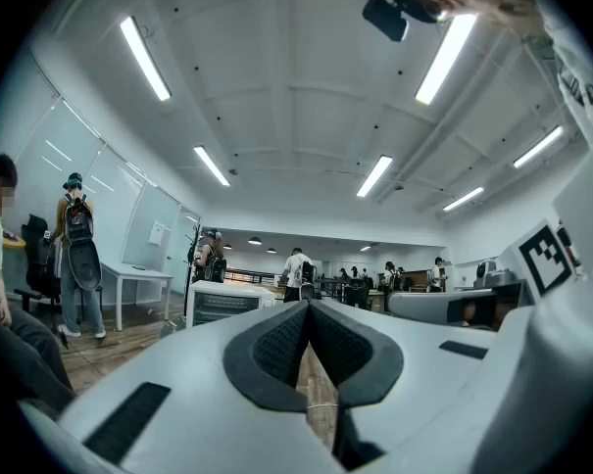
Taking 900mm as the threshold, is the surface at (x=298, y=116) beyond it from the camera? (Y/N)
Y
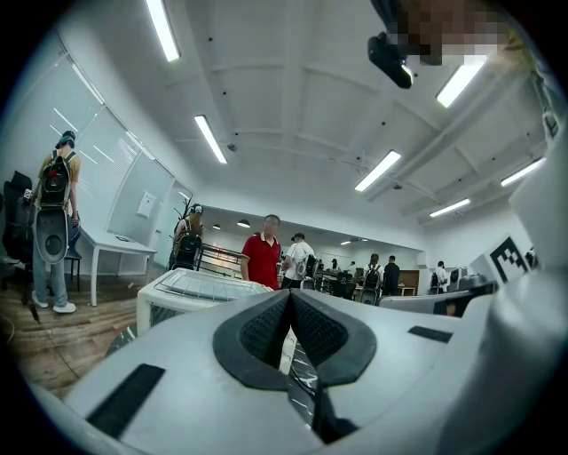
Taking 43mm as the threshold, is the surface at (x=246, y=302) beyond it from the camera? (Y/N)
Y
